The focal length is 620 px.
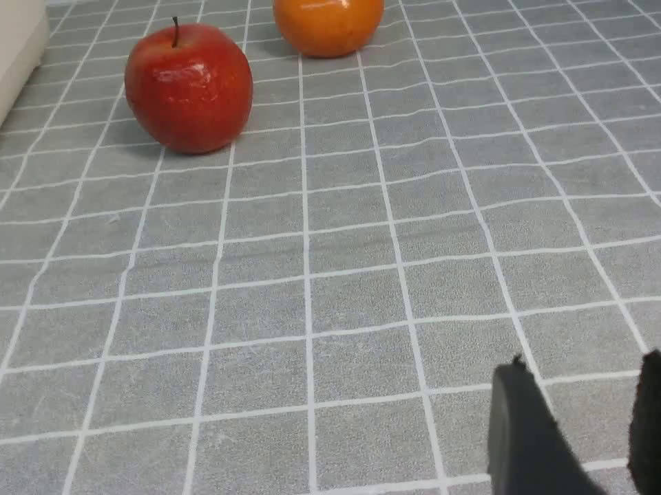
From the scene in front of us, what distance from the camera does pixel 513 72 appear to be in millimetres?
469

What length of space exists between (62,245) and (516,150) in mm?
280

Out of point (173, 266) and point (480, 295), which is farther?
point (173, 266)

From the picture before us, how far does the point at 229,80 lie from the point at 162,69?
0.040 metres

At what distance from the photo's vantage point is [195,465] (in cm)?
24.9

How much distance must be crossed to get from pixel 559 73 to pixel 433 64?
0.094m

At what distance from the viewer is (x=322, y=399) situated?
267mm

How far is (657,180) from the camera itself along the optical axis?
0.355m

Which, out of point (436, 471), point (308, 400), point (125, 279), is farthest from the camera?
point (125, 279)

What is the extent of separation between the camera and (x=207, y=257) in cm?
34.5

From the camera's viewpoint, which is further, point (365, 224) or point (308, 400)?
point (365, 224)

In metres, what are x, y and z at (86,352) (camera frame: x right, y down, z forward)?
(-0.117, 0.051, 0.302)

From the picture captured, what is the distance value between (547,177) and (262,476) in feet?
0.781

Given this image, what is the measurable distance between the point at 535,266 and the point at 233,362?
15.6cm

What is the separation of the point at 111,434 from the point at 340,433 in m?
0.098

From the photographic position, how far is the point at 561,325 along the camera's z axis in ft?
0.927

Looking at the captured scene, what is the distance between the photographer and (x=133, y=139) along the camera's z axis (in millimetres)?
451

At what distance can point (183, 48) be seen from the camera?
390mm

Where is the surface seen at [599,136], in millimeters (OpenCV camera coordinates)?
(169, -70, 394)

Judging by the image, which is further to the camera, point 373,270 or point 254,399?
point 373,270

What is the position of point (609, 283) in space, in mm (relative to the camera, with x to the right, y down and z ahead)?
(134, 17, 299)

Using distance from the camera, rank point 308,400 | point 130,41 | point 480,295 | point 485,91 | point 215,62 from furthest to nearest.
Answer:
point 130,41 → point 485,91 → point 215,62 → point 480,295 → point 308,400

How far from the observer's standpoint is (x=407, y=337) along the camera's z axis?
28.7 centimetres
